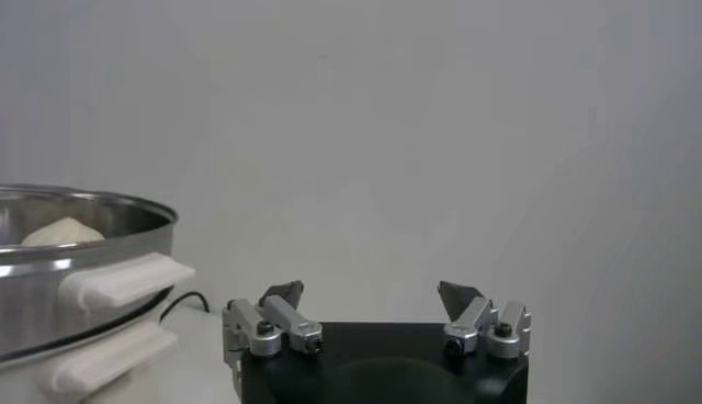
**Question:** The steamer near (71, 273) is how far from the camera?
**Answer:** 24.5 cm

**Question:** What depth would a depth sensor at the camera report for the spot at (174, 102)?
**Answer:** 63.6 cm

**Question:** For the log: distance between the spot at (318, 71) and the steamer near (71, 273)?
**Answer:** 43.9 cm

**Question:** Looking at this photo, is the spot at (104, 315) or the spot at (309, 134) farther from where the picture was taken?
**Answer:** The spot at (309, 134)

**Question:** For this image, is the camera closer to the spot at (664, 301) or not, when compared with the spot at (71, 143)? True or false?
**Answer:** True

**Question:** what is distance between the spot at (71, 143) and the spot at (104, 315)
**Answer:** 58.9 cm

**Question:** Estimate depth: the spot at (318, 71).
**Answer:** 57.3 cm

